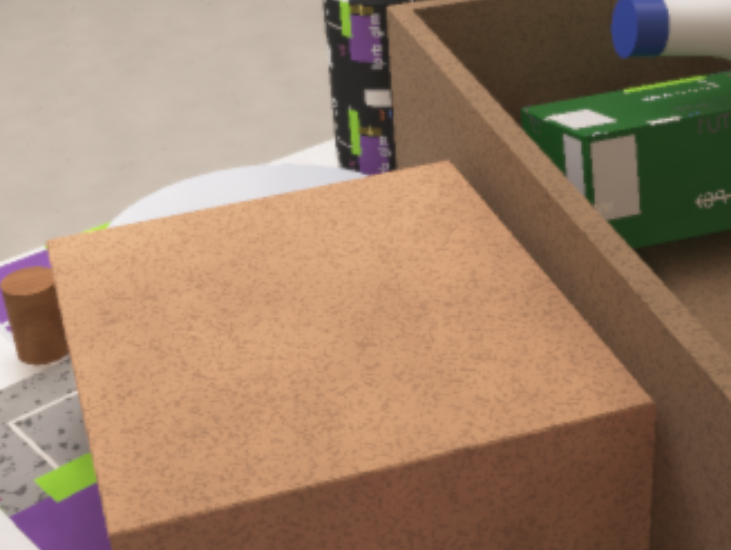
Prompt: Give me the depth of the cylinder at x=34, y=316. Answer in cm. Format: JSON
Response: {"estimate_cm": 67.0}

Prompt: Estimate the camera's range to the box at x=345, y=434. Answer in cm. Format: JSON
Response: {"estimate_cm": 46.8}

Prompt: the depth at the spot at x=564, y=88 (cm)? Format: JSON
Response: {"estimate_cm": 78.5}

Prompt: What distance is the spot at x=146, y=211 from the camera at (cm)? Format: JSON
Response: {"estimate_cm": 79.2}

Prompt: What's the depth to the spot at x=573, y=244 (cm)? Format: JSON
Response: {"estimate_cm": 52.9}

